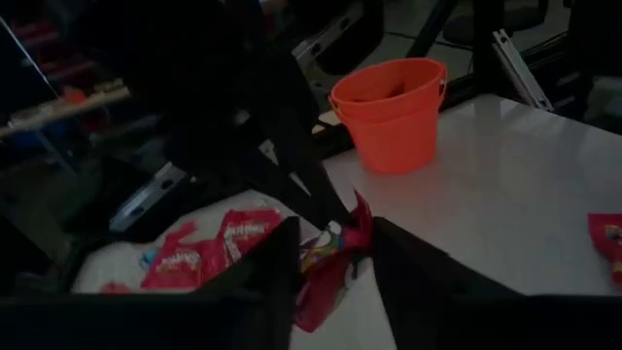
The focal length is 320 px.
Measured from the camera, the packet @ (334, 247) is 11.0 centimetres away.
In the comparison between pixel (257, 153) and pixel (412, 119), the closer to the camera is pixel (257, 153).
In this image, the depth of pixel (585, 247) is roughly 27.7 centimetres.
Of pixel (375, 320) and pixel (464, 180), the more distant from the viewpoint is pixel (464, 180).
The camera depth at pixel (543, 132) is 42.2 centimetres.
The estimated depth of pixel (426, 269) from the camera is 6.8 centimetres.
